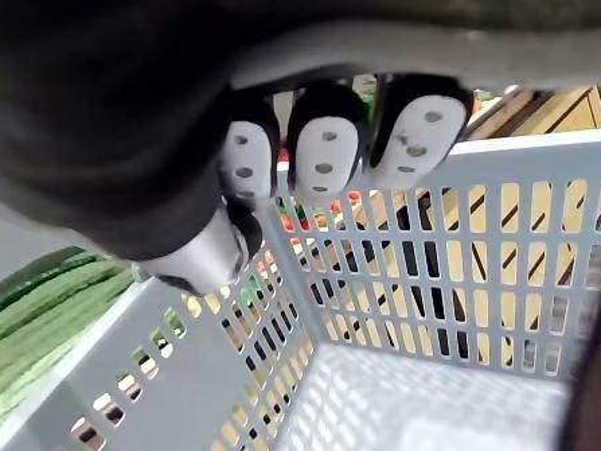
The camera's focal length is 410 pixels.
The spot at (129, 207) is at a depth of 64mm.
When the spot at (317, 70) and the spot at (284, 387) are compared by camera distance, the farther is the spot at (284, 387).
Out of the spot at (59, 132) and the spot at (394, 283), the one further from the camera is the spot at (394, 283).
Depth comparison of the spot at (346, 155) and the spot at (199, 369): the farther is the spot at (199, 369).
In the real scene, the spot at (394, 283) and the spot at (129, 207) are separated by 266mm, point to point.
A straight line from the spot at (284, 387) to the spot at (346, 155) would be 261mm long.
